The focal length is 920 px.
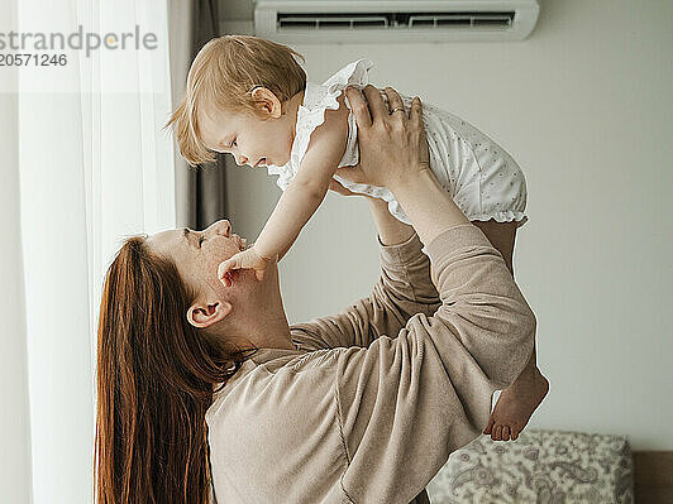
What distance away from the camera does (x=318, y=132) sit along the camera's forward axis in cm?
137

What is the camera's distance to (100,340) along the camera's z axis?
4.19ft

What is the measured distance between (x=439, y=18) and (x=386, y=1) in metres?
0.22

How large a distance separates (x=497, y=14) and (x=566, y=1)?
31 cm

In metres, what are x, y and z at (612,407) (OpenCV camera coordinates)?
(1.01, 0.57, 3.36)

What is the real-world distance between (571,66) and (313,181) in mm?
2265

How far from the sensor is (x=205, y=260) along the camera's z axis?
1.33 m

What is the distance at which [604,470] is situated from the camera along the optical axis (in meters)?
3.11

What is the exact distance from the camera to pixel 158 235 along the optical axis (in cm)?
135

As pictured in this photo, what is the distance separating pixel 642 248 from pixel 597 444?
735 millimetres

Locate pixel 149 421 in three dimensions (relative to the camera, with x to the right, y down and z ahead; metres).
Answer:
(-0.26, 0.23, 1.27)

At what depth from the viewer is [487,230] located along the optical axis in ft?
4.92

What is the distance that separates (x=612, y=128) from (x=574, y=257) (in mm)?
492

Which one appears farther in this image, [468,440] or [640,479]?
[640,479]

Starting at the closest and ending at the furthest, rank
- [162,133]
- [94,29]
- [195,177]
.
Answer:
[94,29] < [162,133] < [195,177]

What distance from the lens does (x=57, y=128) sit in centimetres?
151

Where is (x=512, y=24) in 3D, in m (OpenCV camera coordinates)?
(0.61, -0.79, 3.20)

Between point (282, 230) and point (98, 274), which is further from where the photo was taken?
point (98, 274)

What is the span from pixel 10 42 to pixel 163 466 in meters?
0.63

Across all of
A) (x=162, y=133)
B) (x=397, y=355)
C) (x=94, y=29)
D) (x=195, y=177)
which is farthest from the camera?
(x=195, y=177)

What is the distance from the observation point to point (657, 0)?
3347 millimetres

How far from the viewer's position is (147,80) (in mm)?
2274

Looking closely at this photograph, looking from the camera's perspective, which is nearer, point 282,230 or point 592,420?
point 282,230
